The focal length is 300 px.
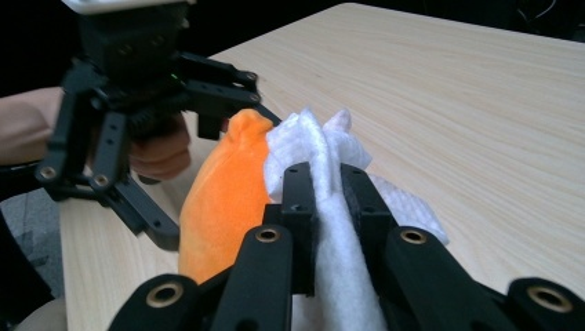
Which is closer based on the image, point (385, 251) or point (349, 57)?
point (385, 251)

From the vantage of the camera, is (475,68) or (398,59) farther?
(398,59)

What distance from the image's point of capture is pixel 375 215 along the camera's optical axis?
75mm

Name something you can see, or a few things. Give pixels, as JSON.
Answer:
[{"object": "white wipe", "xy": [311, 142]}]

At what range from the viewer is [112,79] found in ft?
0.57

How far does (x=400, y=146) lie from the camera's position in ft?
0.94

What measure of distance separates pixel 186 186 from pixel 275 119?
0.474 feet

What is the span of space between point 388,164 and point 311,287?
214 mm

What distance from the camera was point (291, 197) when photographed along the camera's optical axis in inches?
3.17

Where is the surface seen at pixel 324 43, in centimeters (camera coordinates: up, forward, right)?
(20.5, 50.2, 5.5)

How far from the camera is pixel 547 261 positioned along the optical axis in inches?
7.34

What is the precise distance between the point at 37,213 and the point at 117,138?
5.349 ft

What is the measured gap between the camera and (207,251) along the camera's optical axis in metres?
0.11

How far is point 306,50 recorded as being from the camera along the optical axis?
49.2 centimetres

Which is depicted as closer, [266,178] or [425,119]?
[266,178]

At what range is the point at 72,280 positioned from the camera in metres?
0.24

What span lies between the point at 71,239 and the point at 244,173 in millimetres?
239

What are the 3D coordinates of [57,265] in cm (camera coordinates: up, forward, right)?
(-37.6, 111.8, -88.3)
